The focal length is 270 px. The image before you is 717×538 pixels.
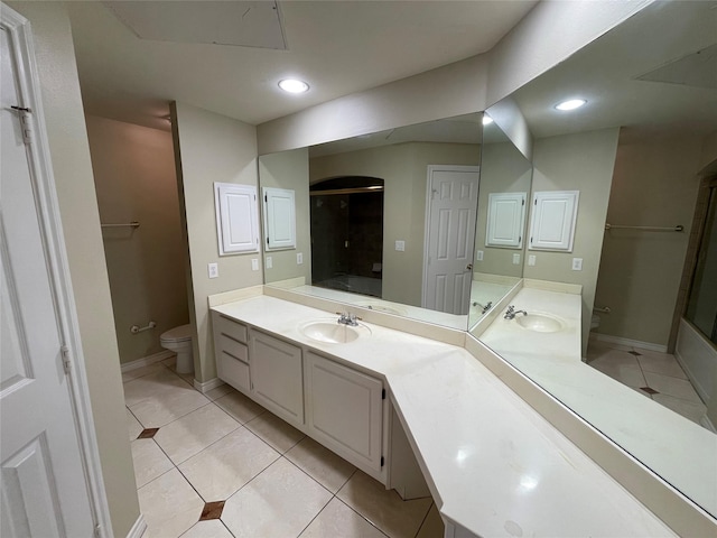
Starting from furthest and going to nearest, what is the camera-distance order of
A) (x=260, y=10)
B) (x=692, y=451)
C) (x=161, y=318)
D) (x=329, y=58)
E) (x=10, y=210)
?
(x=161, y=318), (x=329, y=58), (x=260, y=10), (x=10, y=210), (x=692, y=451)

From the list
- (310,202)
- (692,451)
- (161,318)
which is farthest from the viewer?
(161,318)

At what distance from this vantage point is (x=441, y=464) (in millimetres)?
830

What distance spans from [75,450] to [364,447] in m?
1.20

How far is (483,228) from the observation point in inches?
61.7

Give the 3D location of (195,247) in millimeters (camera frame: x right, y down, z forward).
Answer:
(-1282, -172, 2141)

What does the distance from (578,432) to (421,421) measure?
505 millimetres

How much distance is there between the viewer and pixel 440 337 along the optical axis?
167 cm

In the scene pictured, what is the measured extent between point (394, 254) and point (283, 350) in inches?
40.2

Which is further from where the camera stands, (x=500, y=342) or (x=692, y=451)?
(x=500, y=342)

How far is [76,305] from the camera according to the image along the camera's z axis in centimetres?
101

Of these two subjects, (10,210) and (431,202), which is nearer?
(10,210)

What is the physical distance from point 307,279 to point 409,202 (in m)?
1.18

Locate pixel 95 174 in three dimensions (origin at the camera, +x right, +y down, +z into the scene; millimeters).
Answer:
(-2286, -824, 2369)

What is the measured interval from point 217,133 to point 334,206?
3.52ft

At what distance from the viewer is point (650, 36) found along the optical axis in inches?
28.1

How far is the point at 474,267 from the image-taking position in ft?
5.08

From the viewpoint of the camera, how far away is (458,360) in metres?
1.46

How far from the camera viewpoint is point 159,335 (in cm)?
290

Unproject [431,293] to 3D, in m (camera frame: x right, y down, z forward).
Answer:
(0.50, 0.16, 1.85)

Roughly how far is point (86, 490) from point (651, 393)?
1951mm

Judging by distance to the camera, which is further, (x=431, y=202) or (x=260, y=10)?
(x=431, y=202)

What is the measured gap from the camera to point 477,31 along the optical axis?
117 cm
